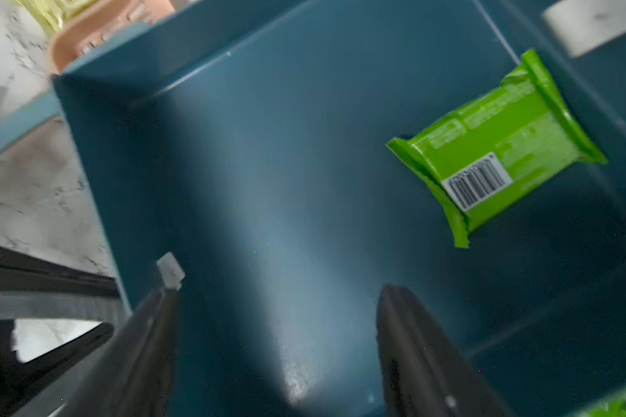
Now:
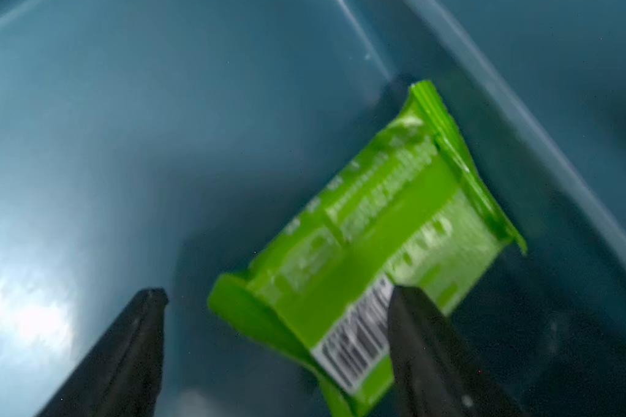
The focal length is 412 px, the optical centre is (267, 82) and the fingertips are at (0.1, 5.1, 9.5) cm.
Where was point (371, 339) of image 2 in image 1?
[482, 188]
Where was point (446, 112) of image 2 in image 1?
[545, 69]
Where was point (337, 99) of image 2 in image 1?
[475, 62]
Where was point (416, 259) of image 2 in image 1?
[516, 147]
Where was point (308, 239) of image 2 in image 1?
[445, 124]
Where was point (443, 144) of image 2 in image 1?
[540, 86]
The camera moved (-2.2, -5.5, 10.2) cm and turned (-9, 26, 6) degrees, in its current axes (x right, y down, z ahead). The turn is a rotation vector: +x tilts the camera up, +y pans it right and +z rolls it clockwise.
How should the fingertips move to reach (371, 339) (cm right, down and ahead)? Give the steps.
In image 1: (482, 188)
Lens distortion: small
Without the rotation = (482, 188) rotated by (9, -26, -6) degrees = (281, 101)
Shift in y = 101 − 339 = -238 px
Pixels from centre = 101 − 82 = 19 px
Depth = (focal length × move down − pixels from centre × move ahead) / shift = (412 × (-5.5) − 19 × 10.2) / (-238) = (-2266 − 193.8) / (-238) = -2459.8 / (-238) = 10.3 cm
Right of the camera ≈ 2.6 cm
Down from the camera ≈ 6.0 cm
Offset = (right, down, depth) − fingertips = (2.6, 6.0, 10.3) − (0.1, 5.1, 9.5) = (2.5, 0.9, 0.8) cm
Is that point where the fingertips would close? maybe
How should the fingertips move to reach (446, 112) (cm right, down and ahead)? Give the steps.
In image 1: (545, 69)
Lens distortion: small
Without the rotation = (545, 69) rotated by (9, -26, -6) degrees = (322, -6)
Shift in x = 322 − 446 = -124 px
Pixels from centre = 322 − 267 = 55 px
Depth = (focal length × move right − pixels from centre × move ahead) / shift = (412 × (-2.2) − 55 × 10.2) / (-124) = (-906.4 − 561) / (-124) = -1467.4 / (-124) = 11.8 cm
Right of the camera = (x − centre x) × depth / focal length = (446 − 267) × 11.8 / 412 = 5.1 cm
Down from the camera = (y − centre y) × depth / focal length = (112 − 82) × 11.8 / 412 = 0.9 cm
Offset = (right, down, depth) − fingertips = (5.1, 0.9, 11.8) − (0.1, 5.1, 9.5) = (5.0, -4.2, 2.3) cm
Is that point where the fingertips would close? no
